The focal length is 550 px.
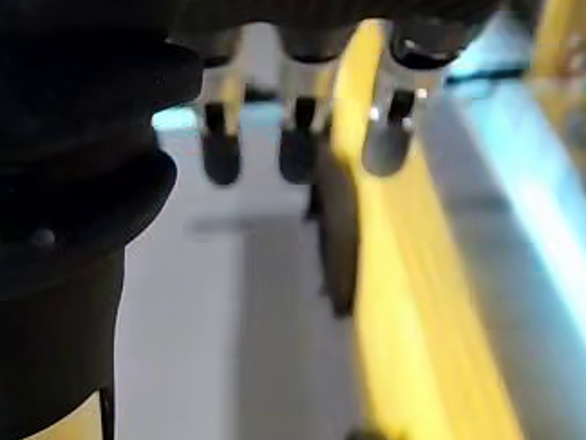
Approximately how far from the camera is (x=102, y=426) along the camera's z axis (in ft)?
0.31

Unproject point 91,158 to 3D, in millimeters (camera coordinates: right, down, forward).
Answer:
(-25, -7, 65)

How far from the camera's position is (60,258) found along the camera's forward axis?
0.202 ft

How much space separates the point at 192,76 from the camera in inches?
2.77

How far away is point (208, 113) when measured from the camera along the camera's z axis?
160 millimetres

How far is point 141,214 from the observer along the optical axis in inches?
2.85

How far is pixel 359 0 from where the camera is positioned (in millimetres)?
94

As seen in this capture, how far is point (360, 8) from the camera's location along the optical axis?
0.10 m

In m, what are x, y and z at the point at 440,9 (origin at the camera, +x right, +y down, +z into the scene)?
(0.025, -0.036, 0.098)

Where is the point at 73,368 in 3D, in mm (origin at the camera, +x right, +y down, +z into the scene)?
(-33, 23, 79)

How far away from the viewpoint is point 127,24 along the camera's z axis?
0.06m

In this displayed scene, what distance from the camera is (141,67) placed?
61 millimetres
